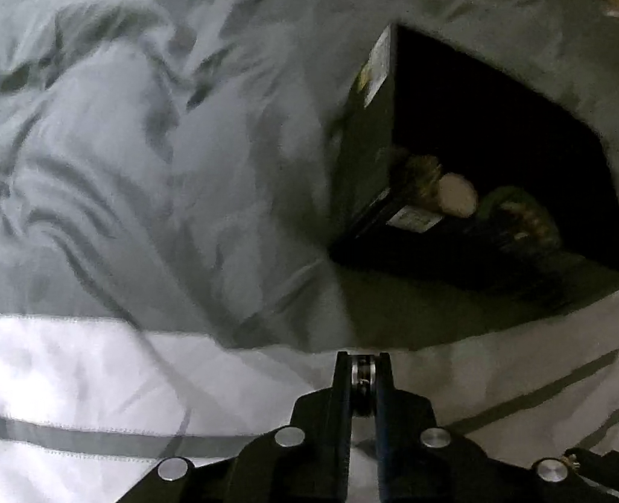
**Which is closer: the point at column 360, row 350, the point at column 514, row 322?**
point at column 360, row 350

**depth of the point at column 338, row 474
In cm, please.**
6.7

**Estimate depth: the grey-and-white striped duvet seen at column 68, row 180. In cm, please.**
13.7

